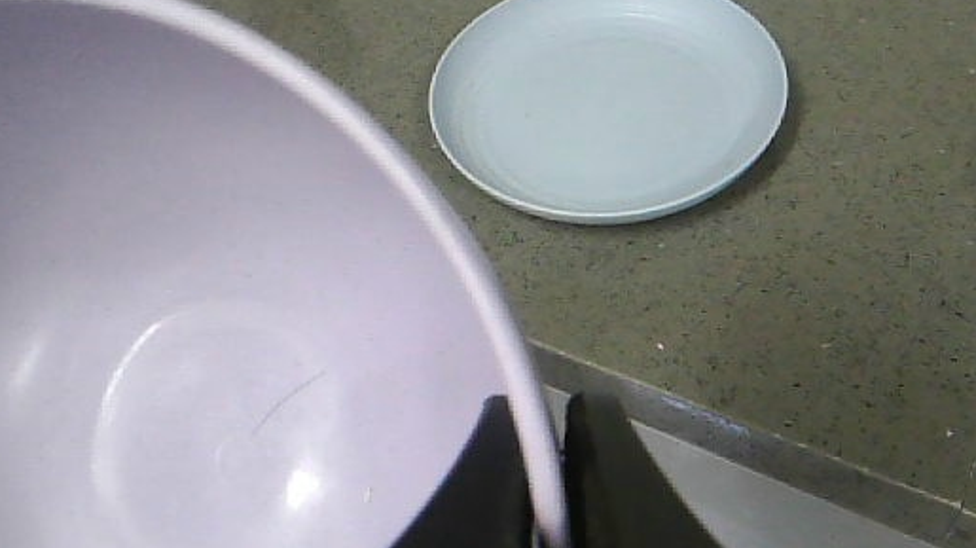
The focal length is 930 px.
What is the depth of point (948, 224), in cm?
52.0
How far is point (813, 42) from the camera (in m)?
0.628
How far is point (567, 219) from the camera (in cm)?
51.9
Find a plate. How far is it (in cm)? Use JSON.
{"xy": [603, 99], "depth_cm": 60.3}
